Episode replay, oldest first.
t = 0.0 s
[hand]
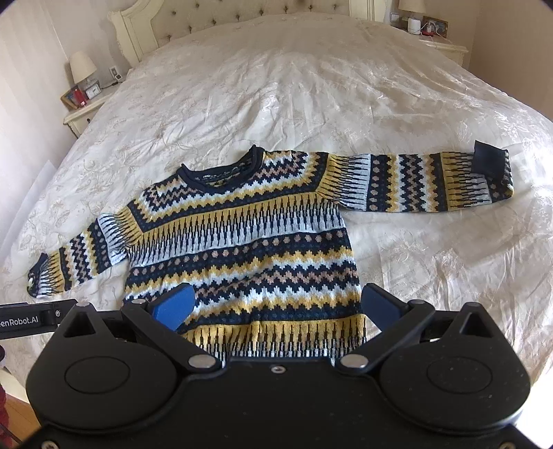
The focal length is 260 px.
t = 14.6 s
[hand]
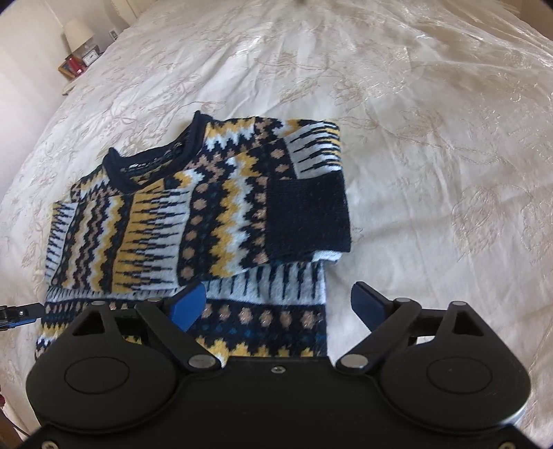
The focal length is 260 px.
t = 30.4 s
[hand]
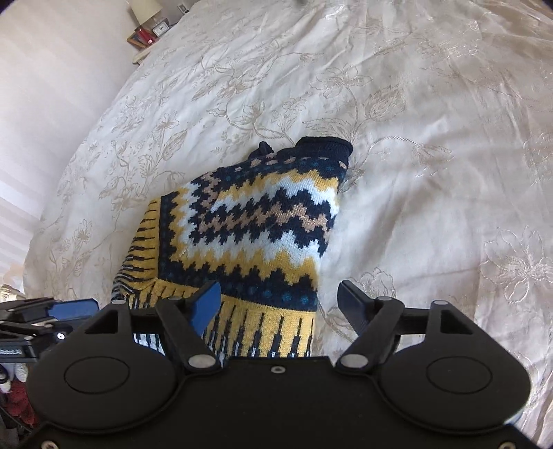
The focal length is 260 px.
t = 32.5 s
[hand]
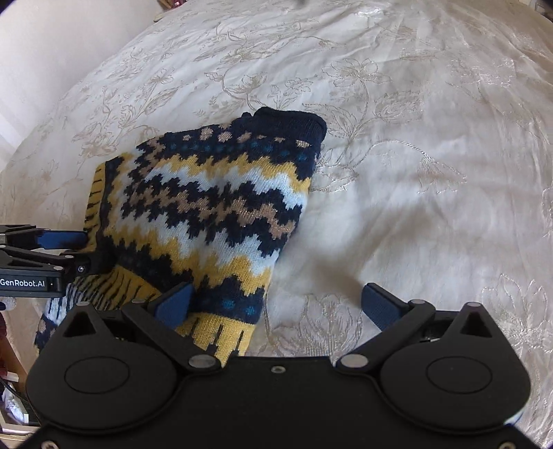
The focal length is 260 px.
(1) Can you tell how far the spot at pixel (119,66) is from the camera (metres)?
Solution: 0.492
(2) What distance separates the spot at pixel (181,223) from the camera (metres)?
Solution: 0.158
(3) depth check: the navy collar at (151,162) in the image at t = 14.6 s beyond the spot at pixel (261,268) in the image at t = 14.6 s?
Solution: Yes.
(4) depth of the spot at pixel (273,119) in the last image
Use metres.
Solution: 0.192
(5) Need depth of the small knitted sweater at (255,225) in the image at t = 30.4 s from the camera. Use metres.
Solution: 0.196
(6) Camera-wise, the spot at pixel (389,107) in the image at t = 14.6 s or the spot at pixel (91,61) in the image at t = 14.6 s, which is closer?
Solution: spot at pixel (389,107) in the image at t = 14.6 s
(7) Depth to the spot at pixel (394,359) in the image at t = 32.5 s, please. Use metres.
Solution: 0.054
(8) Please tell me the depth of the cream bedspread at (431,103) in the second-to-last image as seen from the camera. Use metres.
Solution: 0.220
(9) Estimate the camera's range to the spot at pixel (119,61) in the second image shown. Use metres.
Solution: 0.641
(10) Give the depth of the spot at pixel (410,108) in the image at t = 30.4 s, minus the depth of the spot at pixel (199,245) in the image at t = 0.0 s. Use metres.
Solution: -0.202
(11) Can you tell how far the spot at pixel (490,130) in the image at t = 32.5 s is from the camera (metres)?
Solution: 0.169
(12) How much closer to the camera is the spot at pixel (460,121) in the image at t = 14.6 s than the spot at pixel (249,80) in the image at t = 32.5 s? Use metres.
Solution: 0.096
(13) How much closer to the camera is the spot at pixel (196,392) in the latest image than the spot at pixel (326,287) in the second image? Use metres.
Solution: 0.146
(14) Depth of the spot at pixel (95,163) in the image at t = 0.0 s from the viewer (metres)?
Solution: 0.658
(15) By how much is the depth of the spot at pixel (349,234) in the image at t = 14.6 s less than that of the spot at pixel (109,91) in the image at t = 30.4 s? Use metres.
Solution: 1.122
